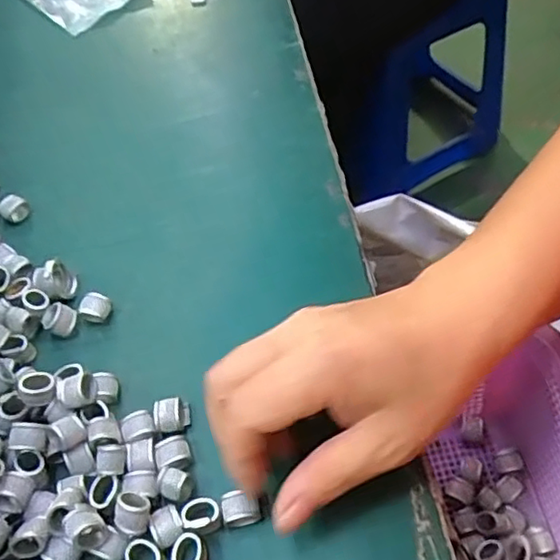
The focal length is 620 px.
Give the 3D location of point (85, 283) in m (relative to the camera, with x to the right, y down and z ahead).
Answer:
(-0.113, 0.002, 0.362)

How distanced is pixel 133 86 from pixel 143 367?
237 millimetres

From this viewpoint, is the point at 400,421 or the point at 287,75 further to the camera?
the point at 287,75

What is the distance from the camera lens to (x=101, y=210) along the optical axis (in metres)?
0.398

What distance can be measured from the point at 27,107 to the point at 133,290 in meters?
0.210

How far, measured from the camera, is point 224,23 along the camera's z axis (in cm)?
50.0

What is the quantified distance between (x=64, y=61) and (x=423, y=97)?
1.053 metres

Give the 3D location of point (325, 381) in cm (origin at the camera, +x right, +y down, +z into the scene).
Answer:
(1.7, 3.8, 23.0)

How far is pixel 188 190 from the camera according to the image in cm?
39.7

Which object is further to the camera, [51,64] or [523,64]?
[523,64]

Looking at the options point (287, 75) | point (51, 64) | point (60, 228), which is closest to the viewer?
point (60, 228)

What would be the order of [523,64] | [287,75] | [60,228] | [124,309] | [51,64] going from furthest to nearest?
[523,64] > [51,64] > [287,75] > [60,228] > [124,309]

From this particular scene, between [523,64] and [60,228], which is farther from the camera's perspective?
[523,64]

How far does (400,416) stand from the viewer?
238mm

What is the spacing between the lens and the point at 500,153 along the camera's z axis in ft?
4.402

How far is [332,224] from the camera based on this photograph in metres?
0.365

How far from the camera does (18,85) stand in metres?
0.497

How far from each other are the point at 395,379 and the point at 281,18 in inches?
13.99

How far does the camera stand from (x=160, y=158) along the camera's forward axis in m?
0.418

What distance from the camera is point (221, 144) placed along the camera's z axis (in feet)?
1.354

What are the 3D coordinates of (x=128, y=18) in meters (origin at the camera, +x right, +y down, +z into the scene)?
(-0.125, -0.216, 0.513)

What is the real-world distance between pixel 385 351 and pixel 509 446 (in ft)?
0.615

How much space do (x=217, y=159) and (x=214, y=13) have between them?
0.175 meters
